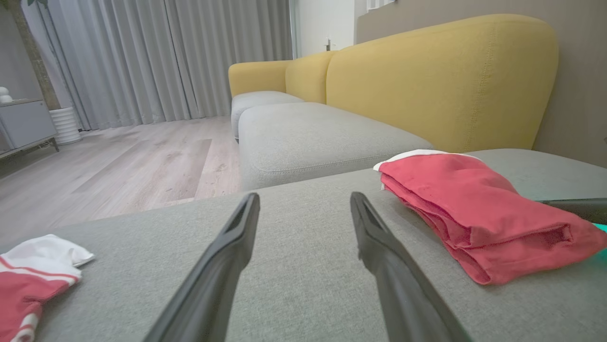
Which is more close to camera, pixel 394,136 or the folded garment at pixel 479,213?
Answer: the folded garment at pixel 479,213
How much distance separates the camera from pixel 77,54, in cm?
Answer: 261 cm
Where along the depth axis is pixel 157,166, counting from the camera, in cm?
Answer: 156 cm
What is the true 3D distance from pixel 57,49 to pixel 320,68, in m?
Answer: 3.25 m
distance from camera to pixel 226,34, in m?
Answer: 3.01 m
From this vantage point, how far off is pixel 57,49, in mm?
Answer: 2532 mm
